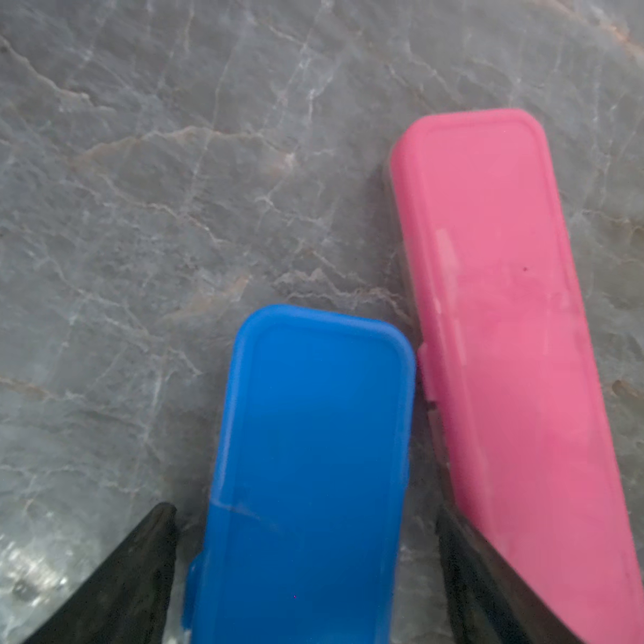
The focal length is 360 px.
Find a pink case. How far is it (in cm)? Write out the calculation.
Pixel: (504, 354)
Edge pixels: (433, 401), (595, 367)
Size in pixels = sqrt((595 - 433)^2 + (401 - 367)^2) = 166 px
True size: about 4.7 cm
Depth = focal length * true size / size in pixels = 360 * 4.7 / 166 = 10.2 cm
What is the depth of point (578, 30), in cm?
13.5
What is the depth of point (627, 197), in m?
0.133
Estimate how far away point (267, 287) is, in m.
0.108
